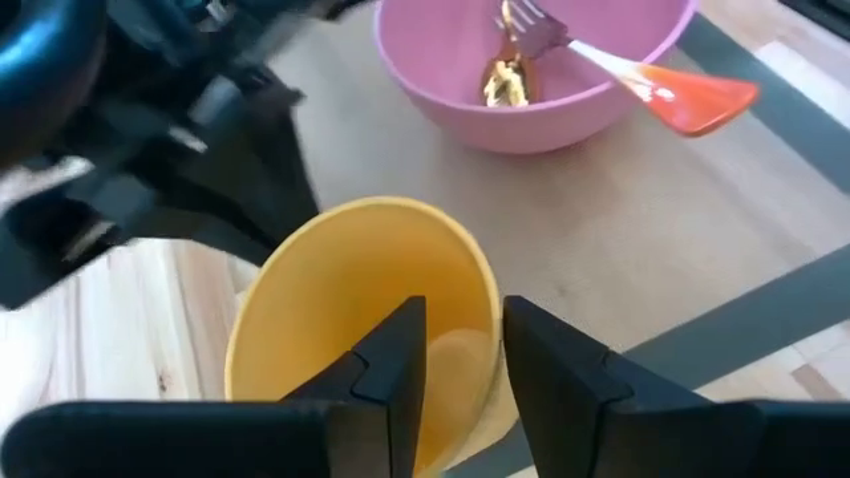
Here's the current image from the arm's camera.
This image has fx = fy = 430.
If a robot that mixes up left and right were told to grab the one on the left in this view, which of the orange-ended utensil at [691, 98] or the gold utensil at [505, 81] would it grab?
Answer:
the orange-ended utensil
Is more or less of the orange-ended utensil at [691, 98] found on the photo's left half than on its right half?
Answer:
less
